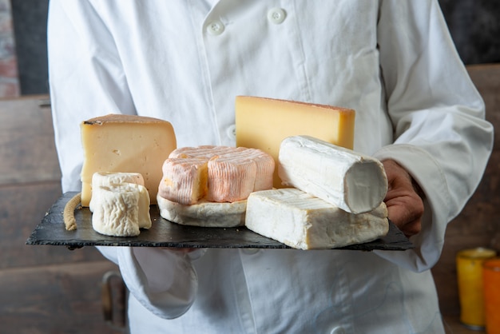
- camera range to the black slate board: 0.908 meters.
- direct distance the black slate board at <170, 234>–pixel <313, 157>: 0.153 meters.
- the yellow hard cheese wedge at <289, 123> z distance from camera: 0.990 meters.
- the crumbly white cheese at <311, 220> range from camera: 0.874 meters.
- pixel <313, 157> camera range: 0.906 meters.
